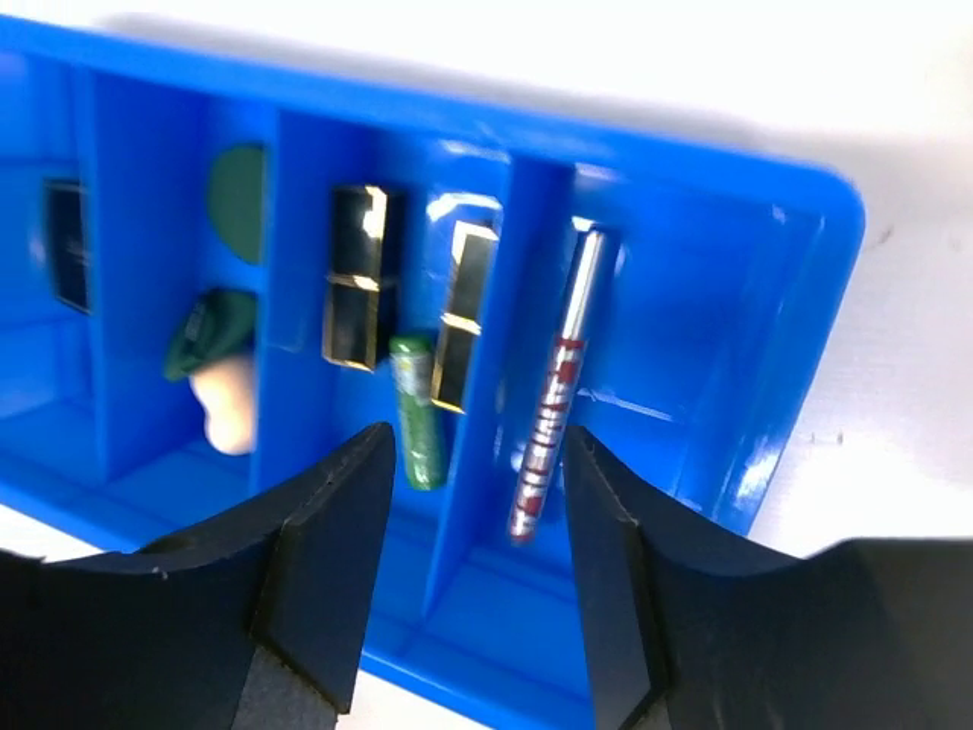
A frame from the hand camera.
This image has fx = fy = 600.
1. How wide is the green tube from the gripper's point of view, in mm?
~17 mm
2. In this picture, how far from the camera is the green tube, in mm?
~249 mm
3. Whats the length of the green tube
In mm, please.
~69 mm
